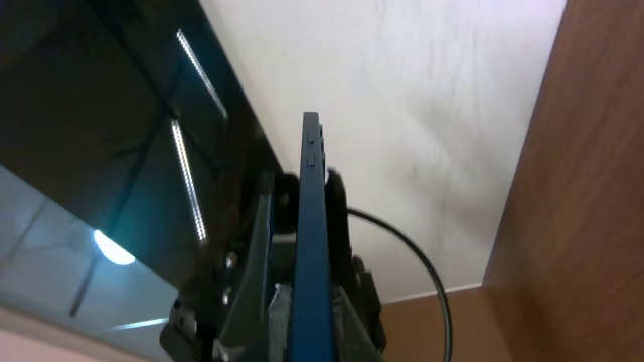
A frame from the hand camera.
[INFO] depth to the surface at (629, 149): 31.5 cm
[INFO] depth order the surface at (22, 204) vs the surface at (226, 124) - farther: the surface at (22, 204)
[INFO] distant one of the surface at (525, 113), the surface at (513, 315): the surface at (513, 315)
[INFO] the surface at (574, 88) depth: 37.2 cm
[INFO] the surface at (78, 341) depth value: 98.9 cm
